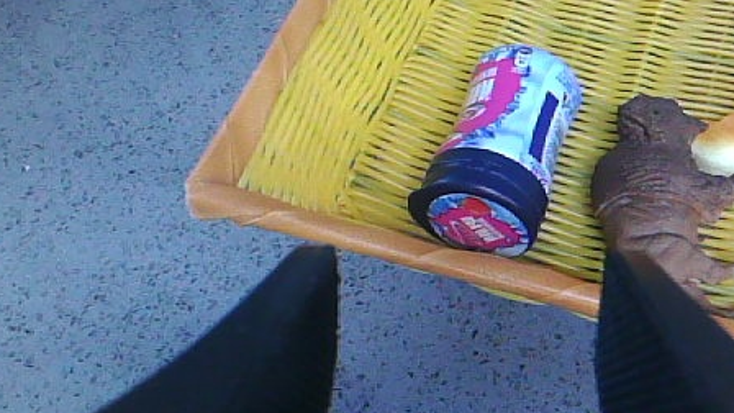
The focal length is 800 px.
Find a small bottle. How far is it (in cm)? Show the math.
Pixel: (480, 199)
Edge pixels: (455, 125), (551, 175)
Apparent span = sqrt((551 - 455)^2 + (175 - 125)^2) = 108 px
Physical span ≈ 4.1 cm
Depth = focal length * physical span / apparent span = 800 * 4.1 / 108 = 30.4 cm
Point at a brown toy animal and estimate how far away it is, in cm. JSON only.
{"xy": [651, 195], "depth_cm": 31.3}
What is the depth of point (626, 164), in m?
0.323
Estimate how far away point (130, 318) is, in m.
0.311
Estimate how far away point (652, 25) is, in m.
0.407
